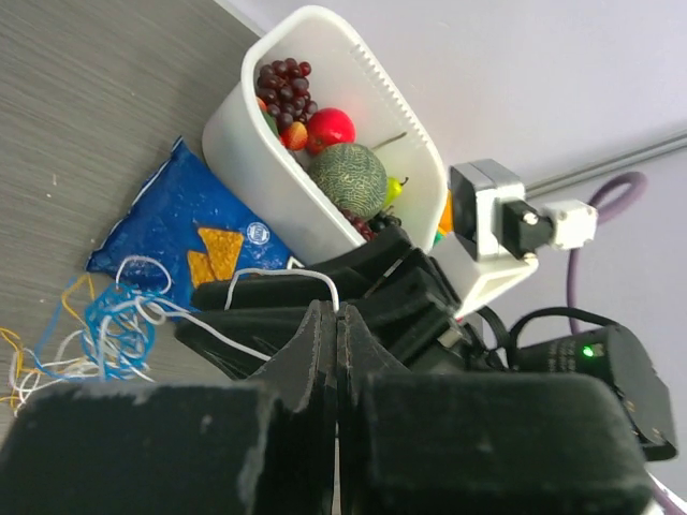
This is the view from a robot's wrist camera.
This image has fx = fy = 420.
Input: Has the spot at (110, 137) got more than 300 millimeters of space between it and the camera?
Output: Yes.
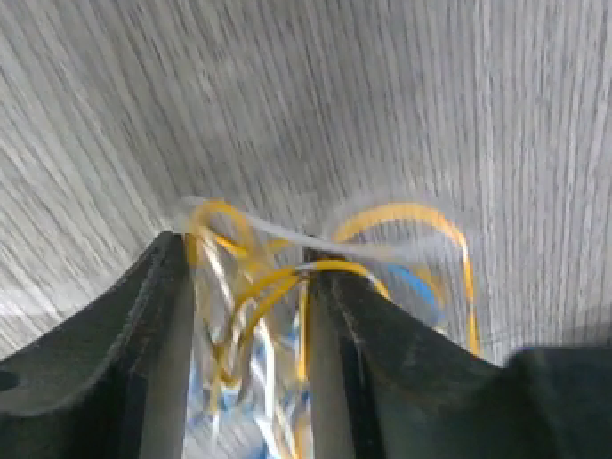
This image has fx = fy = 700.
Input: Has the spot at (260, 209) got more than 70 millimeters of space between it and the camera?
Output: Yes.
